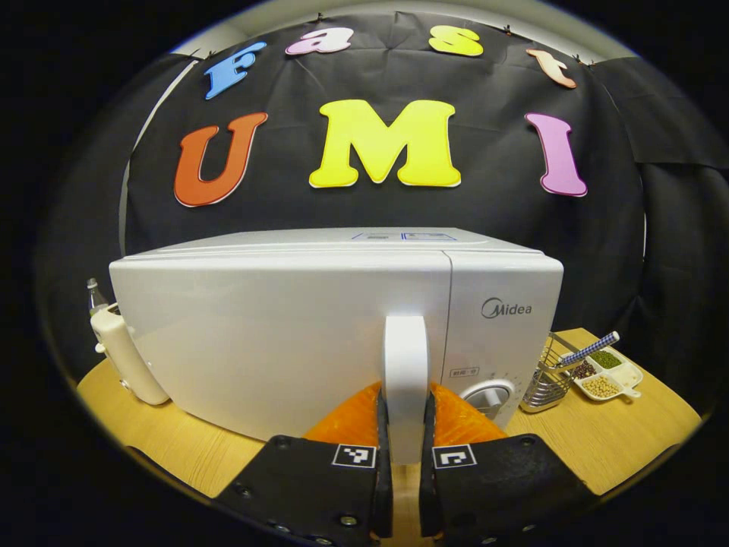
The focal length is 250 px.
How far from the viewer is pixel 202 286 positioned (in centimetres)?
12.8

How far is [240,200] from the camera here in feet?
1.70

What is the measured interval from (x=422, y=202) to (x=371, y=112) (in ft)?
0.97

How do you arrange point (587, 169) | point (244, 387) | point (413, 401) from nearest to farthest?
point (413, 401), point (244, 387), point (587, 169)

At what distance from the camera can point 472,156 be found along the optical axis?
18.48 inches

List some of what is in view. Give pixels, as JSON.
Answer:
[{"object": "wooden table", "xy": [610, 433]}, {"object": "bottle", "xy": [92, 292]}, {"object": "white appliance", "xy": [120, 357]}, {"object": "wire basket", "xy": [543, 380]}]

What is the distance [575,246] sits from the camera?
1.470 feet

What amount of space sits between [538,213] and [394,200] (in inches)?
13.83

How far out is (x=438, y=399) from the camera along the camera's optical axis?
0.10 m

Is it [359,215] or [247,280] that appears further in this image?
[359,215]

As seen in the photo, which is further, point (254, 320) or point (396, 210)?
point (396, 210)

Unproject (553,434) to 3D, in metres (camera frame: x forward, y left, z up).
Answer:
(0.163, -0.218, -0.231)

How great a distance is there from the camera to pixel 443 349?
12.2 centimetres

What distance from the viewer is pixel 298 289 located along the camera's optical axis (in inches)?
4.74

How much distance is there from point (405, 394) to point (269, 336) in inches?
3.28

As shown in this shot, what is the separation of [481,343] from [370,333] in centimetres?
6.3

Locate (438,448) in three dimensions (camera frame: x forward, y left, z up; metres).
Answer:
(0.063, -0.023, -0.072)

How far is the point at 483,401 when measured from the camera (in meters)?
0.13
